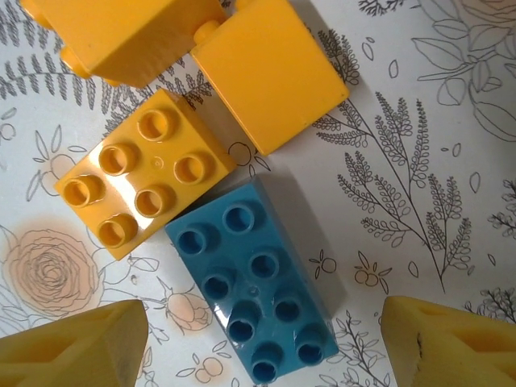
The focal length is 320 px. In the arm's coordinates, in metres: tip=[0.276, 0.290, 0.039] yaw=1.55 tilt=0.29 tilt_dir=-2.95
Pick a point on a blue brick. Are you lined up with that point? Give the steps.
Blue brick: pixel (254, 302)
Spot straight below the gripper: (265, 303)
Offset right in the picture ≈ -0.004 m
Offset up in the picture ≈ 0.000 m
Picture right, in the arm's axes = (cos(yaw), sin(yaw)) = (cos(1.55), sin(1.55)) = (0.021, 1.000)
Picture up, in the arm's axes = (-sin(yaw), cos(yaw)) = (-1.000, 0.021)
Move = offset right · picture right + offset up · picture up = -0.004 · (0.021, 1.000) + 0.000 · (-1.000, 0.021) = (0.000, -0.004) m
Target = tip + move = (0.276, 0.290) + (0.000, -0.004) = (0.276, 0.286) m
Distance to move = √(0.000² + (-0.004)²) = 0.004 m
Lined up (within 0.02 m)? 0.004 < 0.02, so yes
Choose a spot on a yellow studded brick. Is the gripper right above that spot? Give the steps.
Yellow studded brick: pixel (141, 181)
Spot straight below the gripper: (265, 303)
Offset right in the picture ≈ -0.037 m
Offset up in the picture ≈ 0.038 m
Picture right, in the arm's axes = (cos(yaw), sin(yaw)) = (cos(1.55), sin(1.55)) = (0.021, 1.000)
Picture up, in the arm's axes = (-sin(yaw), cos(yaw)) = (-1.000, 0.021)
Move = offset right · picture right + offset up · picture up = -0.037 · (0.021, 1.000) + 0.038 · (-1.000, 0.021) = (-0.039, -0.036) m
Target = tip + move = (0.276, 0.290) + (-0.039, -0.036) = (0.237, 0.254) m
Distance to move = √((-0.039)² + (-0.036)²) = 0.053 m
Lined up (within 0.02 m)? 0.053 ≥ 0.02, so no
